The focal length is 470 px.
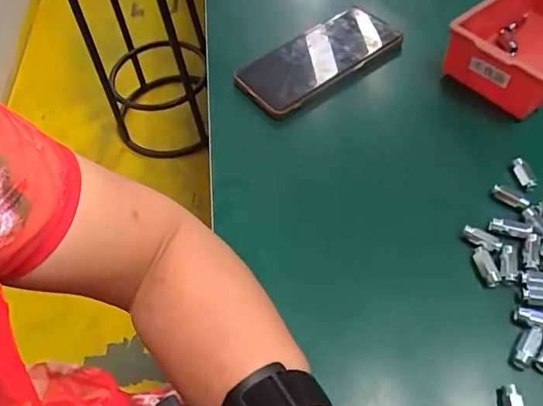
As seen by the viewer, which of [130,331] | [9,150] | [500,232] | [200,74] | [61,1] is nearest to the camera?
[9,150]

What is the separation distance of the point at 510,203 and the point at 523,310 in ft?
0.298

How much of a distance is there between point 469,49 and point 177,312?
326 millimetres

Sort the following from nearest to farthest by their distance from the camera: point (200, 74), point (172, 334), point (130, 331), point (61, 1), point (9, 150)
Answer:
point (9, 150), point (172, 334), point (130, 331), point (200, 74), point (61, 1)

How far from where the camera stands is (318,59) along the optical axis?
51.2cm

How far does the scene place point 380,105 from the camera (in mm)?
514

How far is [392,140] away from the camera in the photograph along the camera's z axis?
1.831 ft

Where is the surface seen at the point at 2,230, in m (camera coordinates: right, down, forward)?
(-0.124, 0.013, 0.216)

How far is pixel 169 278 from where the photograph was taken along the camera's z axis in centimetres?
27.2

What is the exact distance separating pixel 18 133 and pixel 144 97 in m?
1.530

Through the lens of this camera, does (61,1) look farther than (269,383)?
Yes

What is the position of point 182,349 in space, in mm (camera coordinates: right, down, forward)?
(-50, 83, 262)

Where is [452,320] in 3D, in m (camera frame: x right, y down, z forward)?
(0.251, 0.163, 0.646)

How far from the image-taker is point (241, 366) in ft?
0.803

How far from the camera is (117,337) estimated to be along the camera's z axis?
3.836 feet

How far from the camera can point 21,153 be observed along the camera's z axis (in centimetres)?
22.3

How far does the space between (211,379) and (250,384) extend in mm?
27

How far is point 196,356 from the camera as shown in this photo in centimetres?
25.5

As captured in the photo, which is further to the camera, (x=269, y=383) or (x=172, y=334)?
(x=172, y=334)

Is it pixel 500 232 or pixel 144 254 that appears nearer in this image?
pixel 144 254

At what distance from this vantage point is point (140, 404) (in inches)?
18.11

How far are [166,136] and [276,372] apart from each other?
148.0 centimetres

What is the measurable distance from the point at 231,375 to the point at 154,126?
1.485 meters
